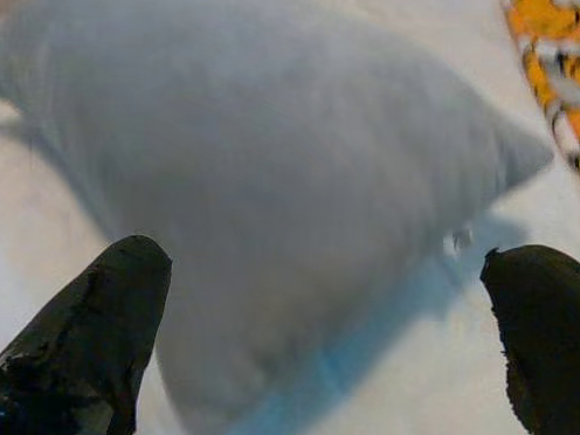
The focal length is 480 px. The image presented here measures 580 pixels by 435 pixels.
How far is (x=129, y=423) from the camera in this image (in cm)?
7.6

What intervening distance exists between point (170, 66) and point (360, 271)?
0.503 feet

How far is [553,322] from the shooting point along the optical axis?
0.079 meters

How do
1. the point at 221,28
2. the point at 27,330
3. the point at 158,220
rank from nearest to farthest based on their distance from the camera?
1. the point at 27,330
2. the point at 158,220
3. the point at 221,28

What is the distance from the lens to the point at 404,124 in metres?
0.255

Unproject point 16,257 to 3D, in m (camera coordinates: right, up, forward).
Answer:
(-0.208, -0.031, 0.367)

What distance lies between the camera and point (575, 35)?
625 mm

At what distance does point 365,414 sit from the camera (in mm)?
286

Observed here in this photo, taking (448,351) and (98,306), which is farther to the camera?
(448,351)

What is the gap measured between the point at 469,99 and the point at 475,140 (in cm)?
2.8

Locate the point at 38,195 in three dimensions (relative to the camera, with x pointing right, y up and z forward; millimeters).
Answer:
(-217, 18, 414)

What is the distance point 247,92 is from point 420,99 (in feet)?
0.312

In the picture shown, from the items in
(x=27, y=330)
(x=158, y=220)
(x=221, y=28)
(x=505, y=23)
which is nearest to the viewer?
(x=27, y=330)

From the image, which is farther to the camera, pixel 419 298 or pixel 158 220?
pixel 419 298

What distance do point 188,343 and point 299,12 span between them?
0.695ft

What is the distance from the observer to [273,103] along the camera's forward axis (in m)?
0.246

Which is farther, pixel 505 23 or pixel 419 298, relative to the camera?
pixel 505 23

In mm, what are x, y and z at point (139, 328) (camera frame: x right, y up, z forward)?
(-27, -20, 85)

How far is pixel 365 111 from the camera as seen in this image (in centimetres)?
25.1

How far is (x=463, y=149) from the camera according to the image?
26.9 centimetres

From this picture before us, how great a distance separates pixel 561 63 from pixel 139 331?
62.5cm

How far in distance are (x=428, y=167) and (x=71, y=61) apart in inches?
8.97

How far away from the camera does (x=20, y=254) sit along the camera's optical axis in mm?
368
